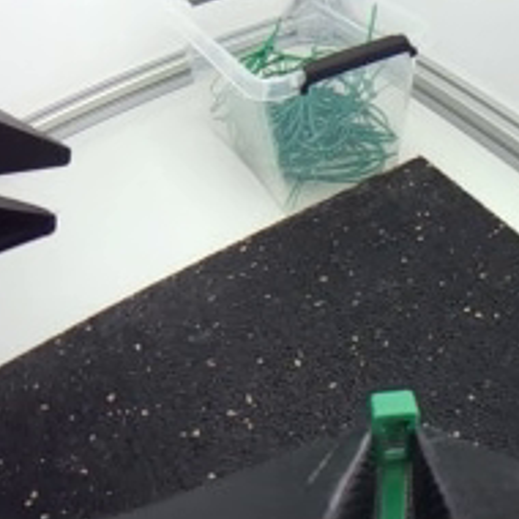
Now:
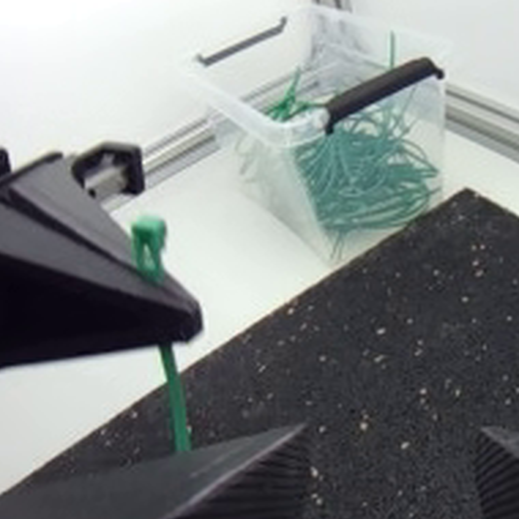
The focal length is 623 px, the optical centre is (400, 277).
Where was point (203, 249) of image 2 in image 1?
[169, 175]
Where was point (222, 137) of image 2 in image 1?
[198, 72]
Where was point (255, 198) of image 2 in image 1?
[222, 136]
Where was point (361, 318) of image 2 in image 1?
[308, 264]
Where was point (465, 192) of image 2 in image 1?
[419, 160]
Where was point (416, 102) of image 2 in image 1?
[387, 70]
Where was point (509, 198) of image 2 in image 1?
[458, 171]
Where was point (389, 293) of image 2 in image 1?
[335, 245]
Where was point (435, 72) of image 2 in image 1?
[409, 49]
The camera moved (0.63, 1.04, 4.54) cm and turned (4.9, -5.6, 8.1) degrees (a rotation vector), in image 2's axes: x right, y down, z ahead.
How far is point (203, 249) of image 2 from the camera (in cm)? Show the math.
Match in image 1: (169, 175)
Lens distortion: too large to triangulate
Depth by eye ≈ 65.4 cm
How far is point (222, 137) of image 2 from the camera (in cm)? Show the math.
Match in image 1: (198, 72)
Lens distortion: too large to triangulate
Depth by eye ≈ 66.5 cm
